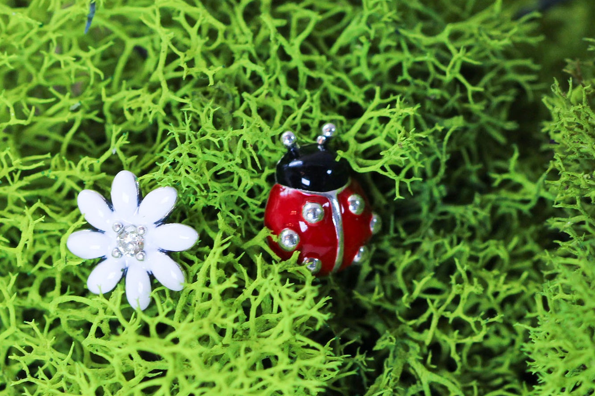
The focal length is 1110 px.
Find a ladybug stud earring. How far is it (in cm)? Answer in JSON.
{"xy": [317, 207], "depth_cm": 8.1}
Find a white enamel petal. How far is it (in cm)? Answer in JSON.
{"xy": [172, 238], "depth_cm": 8.0}
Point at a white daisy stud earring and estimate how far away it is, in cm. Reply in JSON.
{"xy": [131, 239], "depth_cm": 8.0}
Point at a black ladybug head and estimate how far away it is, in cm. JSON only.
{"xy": [312, 165], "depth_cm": 8.2}
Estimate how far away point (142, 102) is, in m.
0.08
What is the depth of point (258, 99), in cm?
8.4
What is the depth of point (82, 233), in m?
0.08
